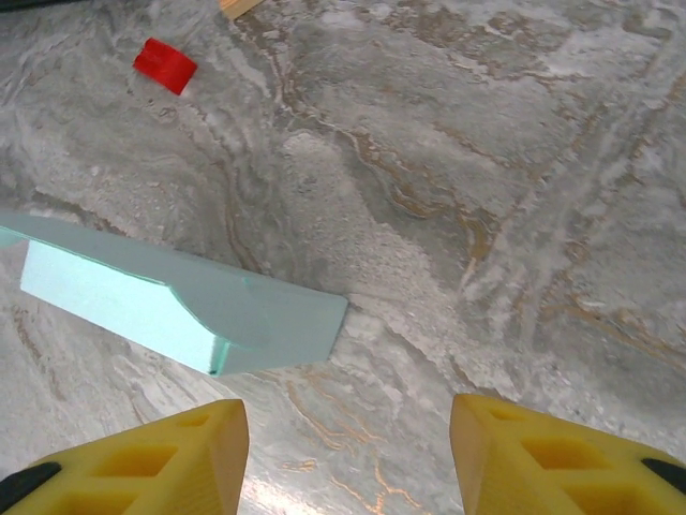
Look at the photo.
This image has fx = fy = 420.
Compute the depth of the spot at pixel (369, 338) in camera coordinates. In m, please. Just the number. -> 0.253
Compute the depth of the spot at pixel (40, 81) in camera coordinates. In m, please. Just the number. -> 0.466
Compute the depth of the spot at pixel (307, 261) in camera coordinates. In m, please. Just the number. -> 0.281
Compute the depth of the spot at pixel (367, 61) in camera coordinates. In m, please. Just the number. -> 0.297
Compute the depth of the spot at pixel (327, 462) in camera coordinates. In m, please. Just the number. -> 0.247
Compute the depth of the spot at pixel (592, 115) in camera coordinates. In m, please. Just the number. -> 0.230
